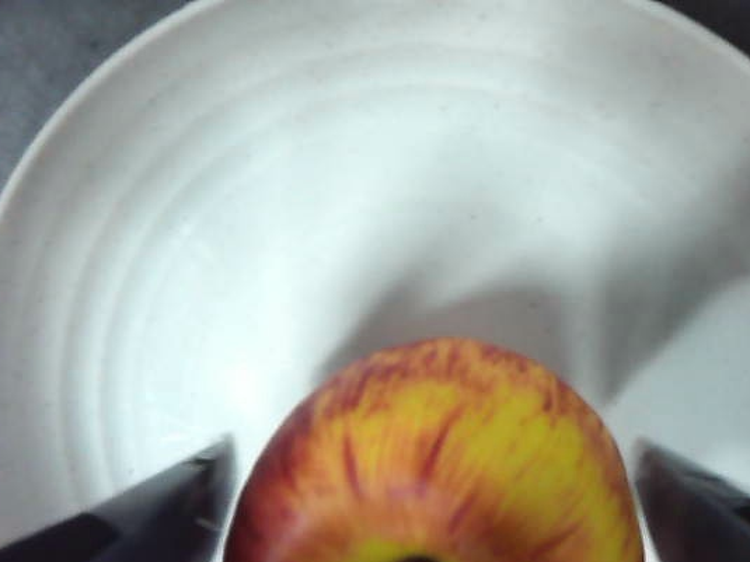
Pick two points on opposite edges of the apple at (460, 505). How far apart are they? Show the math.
True size ≈ 5.9 cm
Edges: (239, 505), (632, 505)
Apparent size = 632 − 239 = 393 px
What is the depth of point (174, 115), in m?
0.132
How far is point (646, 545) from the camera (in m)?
0.141
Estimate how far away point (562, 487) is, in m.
0.087
